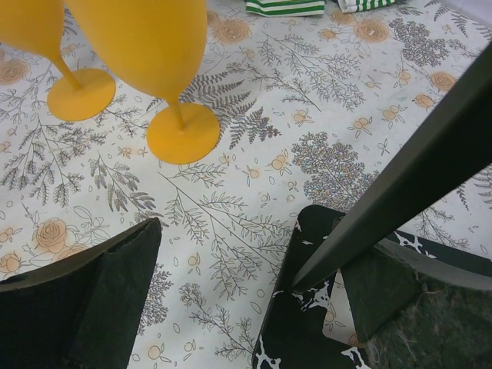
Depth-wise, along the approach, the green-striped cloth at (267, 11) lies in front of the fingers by 332 millimeters.
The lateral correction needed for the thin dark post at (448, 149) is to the right.
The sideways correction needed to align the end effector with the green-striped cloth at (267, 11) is 23 millimeters to the right.
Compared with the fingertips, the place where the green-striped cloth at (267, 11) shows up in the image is higher.
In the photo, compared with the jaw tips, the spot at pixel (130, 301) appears lower.
